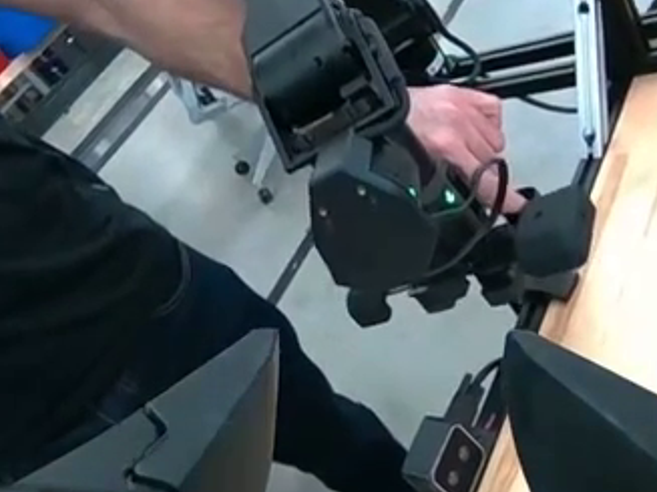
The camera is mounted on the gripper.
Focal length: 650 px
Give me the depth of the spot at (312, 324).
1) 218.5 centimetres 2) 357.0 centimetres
1
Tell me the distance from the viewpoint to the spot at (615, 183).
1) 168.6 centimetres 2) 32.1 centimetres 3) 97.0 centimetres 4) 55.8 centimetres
4
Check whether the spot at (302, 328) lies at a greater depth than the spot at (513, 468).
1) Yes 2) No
1
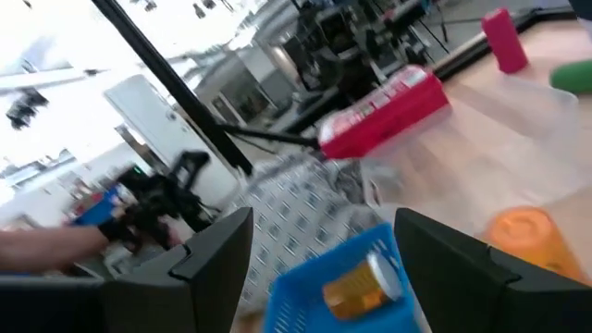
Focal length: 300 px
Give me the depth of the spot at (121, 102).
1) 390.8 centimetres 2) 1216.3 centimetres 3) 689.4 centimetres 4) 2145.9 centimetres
1
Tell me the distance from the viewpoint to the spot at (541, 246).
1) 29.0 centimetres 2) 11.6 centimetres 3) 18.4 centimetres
3
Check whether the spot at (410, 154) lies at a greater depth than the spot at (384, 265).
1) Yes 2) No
1
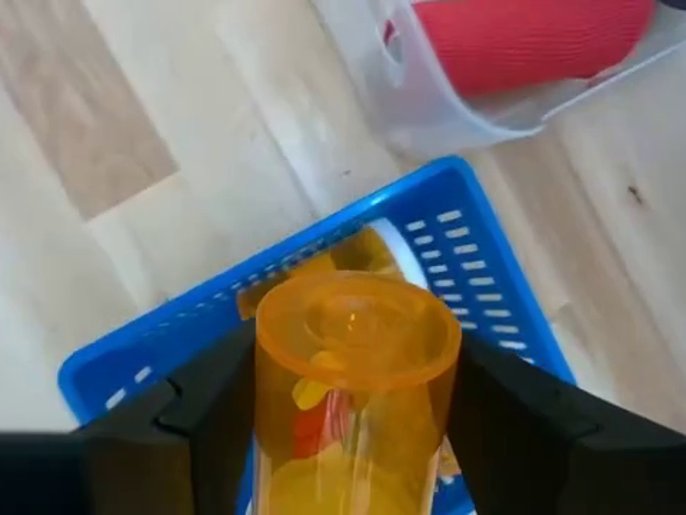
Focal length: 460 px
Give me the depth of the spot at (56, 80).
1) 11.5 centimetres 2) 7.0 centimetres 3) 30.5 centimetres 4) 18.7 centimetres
4
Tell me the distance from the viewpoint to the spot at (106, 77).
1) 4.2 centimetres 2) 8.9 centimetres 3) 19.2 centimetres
3
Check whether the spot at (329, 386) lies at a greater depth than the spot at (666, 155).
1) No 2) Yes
1
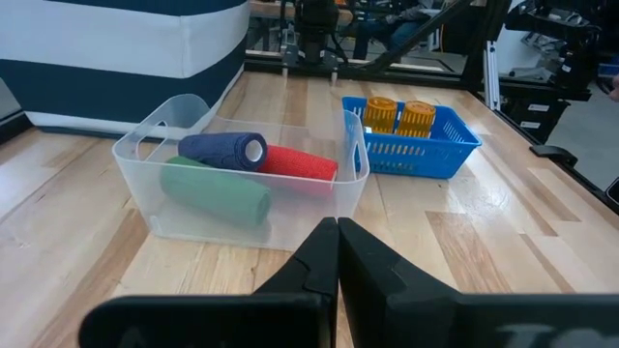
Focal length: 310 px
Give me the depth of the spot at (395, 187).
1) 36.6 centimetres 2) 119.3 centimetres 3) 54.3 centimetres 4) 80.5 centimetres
1
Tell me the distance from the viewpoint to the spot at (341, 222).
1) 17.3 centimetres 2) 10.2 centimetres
2
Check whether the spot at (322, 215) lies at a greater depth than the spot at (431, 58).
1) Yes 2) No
2
